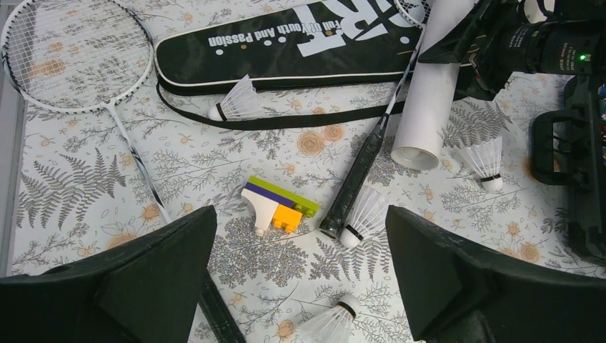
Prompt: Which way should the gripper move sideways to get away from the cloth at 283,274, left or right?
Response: right

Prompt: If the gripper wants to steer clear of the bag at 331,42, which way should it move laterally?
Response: left

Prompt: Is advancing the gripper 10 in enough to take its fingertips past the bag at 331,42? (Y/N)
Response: N

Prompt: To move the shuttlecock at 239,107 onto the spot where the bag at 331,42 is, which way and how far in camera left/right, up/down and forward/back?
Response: right by 5.3 in, up by 5.1 in and forward by 3.7 in

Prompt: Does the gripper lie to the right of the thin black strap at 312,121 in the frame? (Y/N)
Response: N

